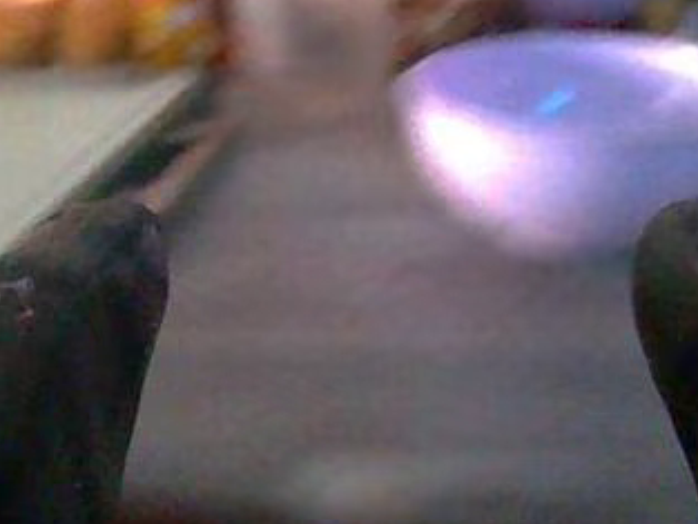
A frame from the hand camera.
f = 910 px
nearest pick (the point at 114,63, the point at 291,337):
the point at 291,337
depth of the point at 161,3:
22.0 inches
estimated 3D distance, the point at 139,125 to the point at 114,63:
5.1 inches
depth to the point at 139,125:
18.1 inches
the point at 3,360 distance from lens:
2.6 inches
